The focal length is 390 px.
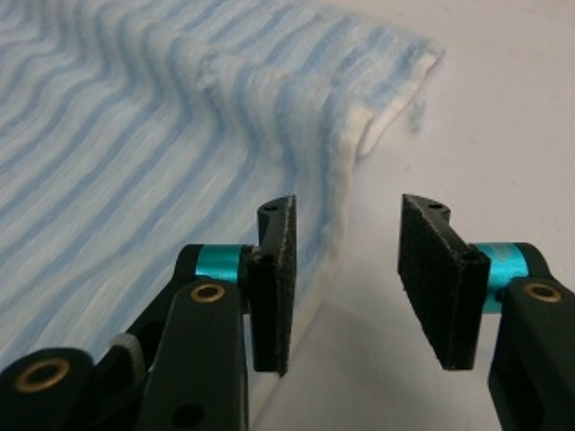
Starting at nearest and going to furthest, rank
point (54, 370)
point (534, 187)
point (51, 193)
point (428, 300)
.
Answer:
point (54, 370) → point (428, 300) → point (534, 187) → point (51, 193)

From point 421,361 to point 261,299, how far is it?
0.06 metres

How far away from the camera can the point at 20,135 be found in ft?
0.58

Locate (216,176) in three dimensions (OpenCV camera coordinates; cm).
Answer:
(-2.7, -1.5, 15.4)

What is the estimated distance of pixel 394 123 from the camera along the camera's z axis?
161 mm

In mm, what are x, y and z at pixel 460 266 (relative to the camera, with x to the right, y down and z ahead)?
(30, 9, 65)

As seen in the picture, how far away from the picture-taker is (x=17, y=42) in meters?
0.22

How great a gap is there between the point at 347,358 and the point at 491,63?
149 mm

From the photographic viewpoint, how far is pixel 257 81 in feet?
0.60

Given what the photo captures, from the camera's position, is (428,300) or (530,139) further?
(530,139)

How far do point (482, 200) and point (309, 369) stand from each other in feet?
0.28

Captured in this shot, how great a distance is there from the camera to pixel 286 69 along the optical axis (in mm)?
185

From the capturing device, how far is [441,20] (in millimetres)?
196

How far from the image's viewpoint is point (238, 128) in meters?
0.17

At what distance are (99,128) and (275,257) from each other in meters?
0.14

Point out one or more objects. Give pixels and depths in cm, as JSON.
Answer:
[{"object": "towel", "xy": [336, 191], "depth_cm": 14.5}]

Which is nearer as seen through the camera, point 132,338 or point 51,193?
point 132,338

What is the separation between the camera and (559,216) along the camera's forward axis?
0.13 metres
